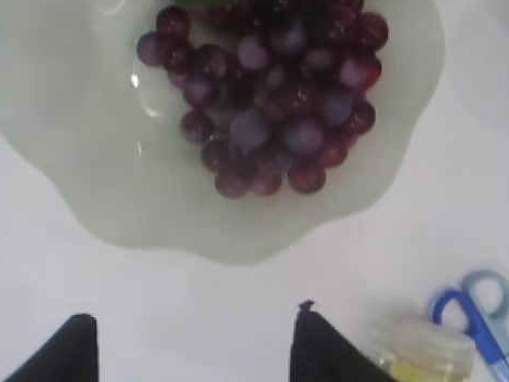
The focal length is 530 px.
- To make the bottle near (434,355)'s bounding box enclose the grape near (171,20) as well, do you extend it on the right or left side?
- left
- Were the grape near (171,20) exchanged with an item placed at the very middle of the picture, in which direction, left or right, would the grape near (171,20) be carried?
- right
- If y grows downward from the top of the photo, does the grape near (171,20) have a smaller y than the bottle near (434,355)?
- yes
- Trimming the picture strip by strip from its bottom, does the bottle near (434,355) survive longer than the grape near (171,20)?
- no
